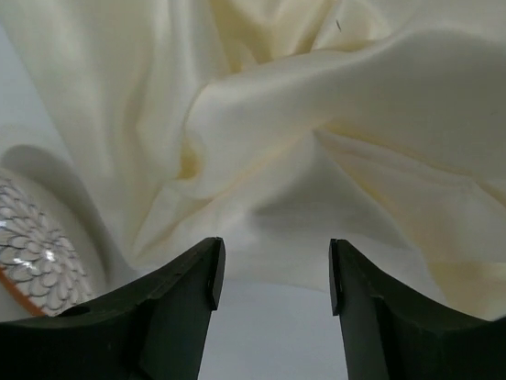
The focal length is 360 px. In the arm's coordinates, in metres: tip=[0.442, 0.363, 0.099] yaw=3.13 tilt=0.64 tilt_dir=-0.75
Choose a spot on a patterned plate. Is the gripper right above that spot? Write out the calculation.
Patterned plate: at (62, 284)
Spot straight below the gripper: (337, 188)
Error right in the picture ~ -0.286 m
Error up in the picture ~ -0.159 m
Picture right, in the arm's axes = (cos(yaw), sin(yaw)) = (cos(3.13), sin(3.13)) = (-1.000, 0.012)
Picture up, in the arm's axes = (-sin(yaw), cos(yaw)) = (-0.012, -1.000)
Move = error right * picture right + error up * picture up = -0.286 * (-1.000, 0.012) + (-0.159) * (-0.012, -1.000) = (0.288, 0.156) m
Goal = tip + move = (0.442, 0.363) + (0.288, 0.156) = (0.730, 0.519) m
Length of the move = sqrt(0.288**2 + 0.156**2) = 0.328 m
Lined up (within 0.02 m)? 0.328 >= 0.02, so no
